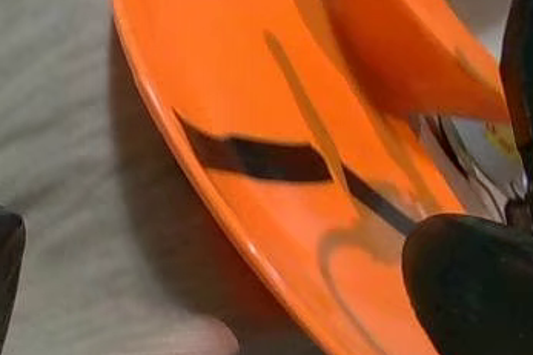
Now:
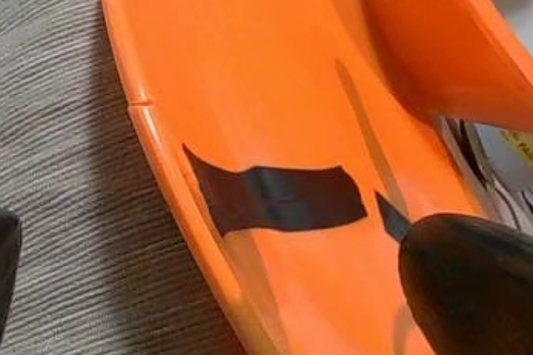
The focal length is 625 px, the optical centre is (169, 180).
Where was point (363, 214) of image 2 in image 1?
[329, 179]
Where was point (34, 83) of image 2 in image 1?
[68, 85]
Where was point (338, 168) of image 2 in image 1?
[308, 145]
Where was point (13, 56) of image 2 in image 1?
[51, 68]
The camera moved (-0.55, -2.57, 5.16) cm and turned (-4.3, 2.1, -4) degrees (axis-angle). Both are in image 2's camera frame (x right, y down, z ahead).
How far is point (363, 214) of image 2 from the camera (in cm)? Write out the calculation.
Same point in image 1: (329, 179)
Lens distortion: small
With the camera's turn undone = (329, 179) rotated by (4.3, -2.1, 4) degrees = (306, 143)
Shift in y = 143 - 214 = -71 px
Pixels from centre = 143 - 180 = -37 px
Depth = (focal length * move down - pixels from centre * move ahead) / shift = (625 * (-2.57) - (-37) * 5.16) / (-71) = (-1606.25 - (-190.92)) / (-71) = -1415.33 / (-71) = 19.9 cm
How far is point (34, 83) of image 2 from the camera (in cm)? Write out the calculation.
Same point in image 1: (68, 85)
Lens distortion: small
With the camera's turn undone = (68, 85) rotated by (4.3, -2.1, 4) degrees = (51, 28)
Shift in y = 28 - 83 = -55 px
Pixels from centre = 28 - 180 = -152 px
Depth = (focal length * move down - pixels from centre * move ahead) / shift = (625 * (-2.57) - (-152) * 5.16) / (-55) = (-1606.25 - (-784.32)) / (-55) = -821.93 / (-55) = 14.9 cm
